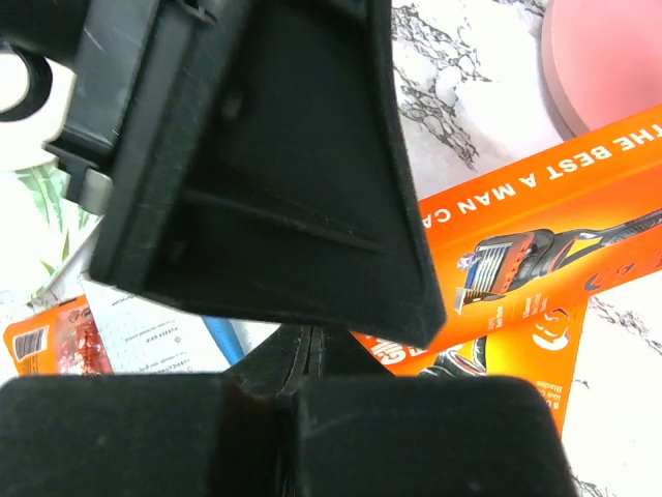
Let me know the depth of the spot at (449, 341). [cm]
20
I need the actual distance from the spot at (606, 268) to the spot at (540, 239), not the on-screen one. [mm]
57
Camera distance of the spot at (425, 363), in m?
0.23
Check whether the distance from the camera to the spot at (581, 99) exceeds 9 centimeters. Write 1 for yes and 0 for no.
1
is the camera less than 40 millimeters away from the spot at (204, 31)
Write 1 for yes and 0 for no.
0
